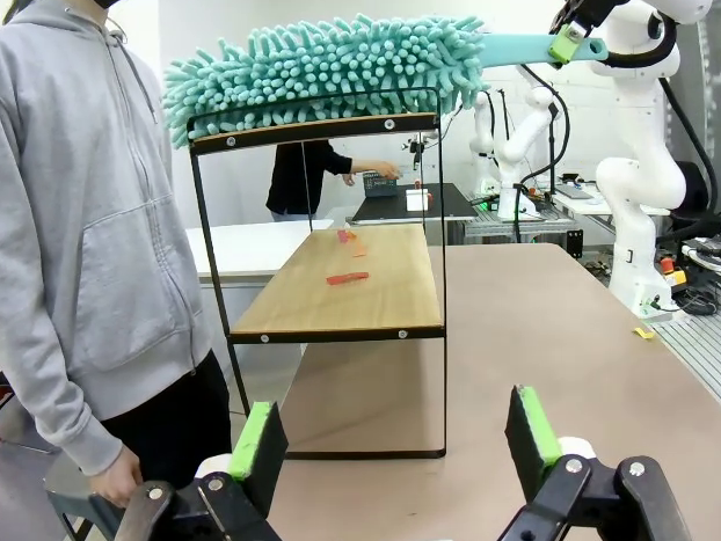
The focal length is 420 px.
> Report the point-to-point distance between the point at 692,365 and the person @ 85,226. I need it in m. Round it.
1.1 meters
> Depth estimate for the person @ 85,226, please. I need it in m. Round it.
0.4 meters
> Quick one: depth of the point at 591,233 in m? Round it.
3.5 meters
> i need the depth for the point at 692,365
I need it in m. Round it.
0.7 meters
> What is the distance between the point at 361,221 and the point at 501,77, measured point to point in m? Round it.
2.2 meters
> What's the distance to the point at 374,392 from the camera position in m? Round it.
0.5 meters
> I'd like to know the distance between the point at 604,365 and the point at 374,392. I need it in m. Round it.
0.3 meters
